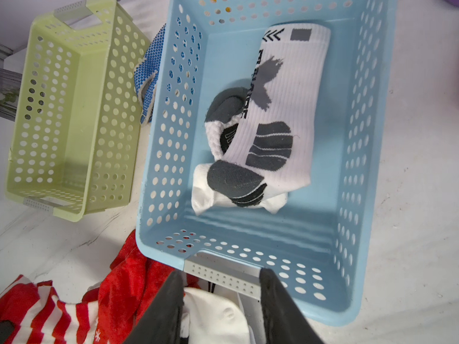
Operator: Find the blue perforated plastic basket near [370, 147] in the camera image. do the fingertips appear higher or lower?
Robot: Lower.
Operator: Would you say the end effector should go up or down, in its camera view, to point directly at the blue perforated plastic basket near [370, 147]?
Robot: Up.
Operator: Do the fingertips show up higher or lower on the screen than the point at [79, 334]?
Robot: Higher.
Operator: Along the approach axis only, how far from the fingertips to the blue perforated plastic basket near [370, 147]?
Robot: Roughly 78 mm.
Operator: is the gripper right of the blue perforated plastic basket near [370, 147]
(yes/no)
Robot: No.
